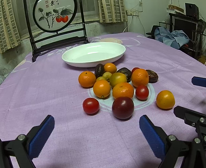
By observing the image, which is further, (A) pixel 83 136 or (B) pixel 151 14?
(B) pixel 151 14

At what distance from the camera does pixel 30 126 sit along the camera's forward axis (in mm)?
161

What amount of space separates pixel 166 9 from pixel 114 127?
184.4 cm

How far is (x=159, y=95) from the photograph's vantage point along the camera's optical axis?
6.85 inches

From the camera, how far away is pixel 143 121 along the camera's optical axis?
0.320 feet

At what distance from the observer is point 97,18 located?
1.074 m

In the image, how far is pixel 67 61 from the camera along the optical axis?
320 millimetres

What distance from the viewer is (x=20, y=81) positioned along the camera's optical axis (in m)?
0.304

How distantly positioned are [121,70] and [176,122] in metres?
0.185

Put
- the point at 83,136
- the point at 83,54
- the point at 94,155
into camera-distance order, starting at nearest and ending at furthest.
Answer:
the point at 94,155 → the point at 83,136 → the point at 83,54

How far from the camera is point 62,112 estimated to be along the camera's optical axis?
0.193 meters

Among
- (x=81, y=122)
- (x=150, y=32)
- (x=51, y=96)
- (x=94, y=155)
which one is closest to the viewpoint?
(x=94, y=155)

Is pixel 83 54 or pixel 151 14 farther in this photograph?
pixel 151 14

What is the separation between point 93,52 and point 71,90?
0.908ft

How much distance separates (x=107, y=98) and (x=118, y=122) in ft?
0.212

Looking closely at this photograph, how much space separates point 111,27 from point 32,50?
39.44 inches

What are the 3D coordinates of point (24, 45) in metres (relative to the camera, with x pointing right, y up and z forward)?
(-0.947, 0.479, 0.947)

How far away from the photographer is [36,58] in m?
0.504

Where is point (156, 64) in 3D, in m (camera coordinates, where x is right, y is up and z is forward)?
(0.187, 0.067, 0.325)

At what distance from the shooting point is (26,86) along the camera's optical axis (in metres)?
0.278

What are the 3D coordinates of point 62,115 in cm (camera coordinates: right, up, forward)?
(-7.8, -6.2, 18.6)

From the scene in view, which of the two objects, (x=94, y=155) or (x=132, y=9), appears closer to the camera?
(x=94, y=155)

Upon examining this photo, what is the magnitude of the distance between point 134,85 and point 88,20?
3.758 feet
